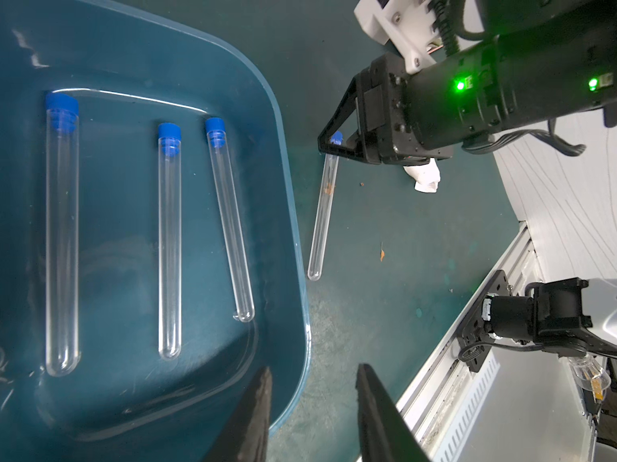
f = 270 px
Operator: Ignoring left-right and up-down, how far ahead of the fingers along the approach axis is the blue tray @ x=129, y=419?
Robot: 4.1 centimeters
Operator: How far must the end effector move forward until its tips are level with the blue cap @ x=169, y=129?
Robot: 15.1 centimeters
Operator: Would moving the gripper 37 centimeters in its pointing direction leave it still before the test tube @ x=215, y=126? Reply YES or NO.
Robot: NO
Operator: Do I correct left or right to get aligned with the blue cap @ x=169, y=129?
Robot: left
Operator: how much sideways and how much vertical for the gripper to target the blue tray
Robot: left: 11.8 centimeters, down: 9.0 centimeters
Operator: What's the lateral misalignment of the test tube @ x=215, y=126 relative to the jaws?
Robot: left: 8.2 centimeters
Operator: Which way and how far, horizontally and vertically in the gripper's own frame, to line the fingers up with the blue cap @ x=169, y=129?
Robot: left: 10.8 centimeters, up: 6.1 centimeters
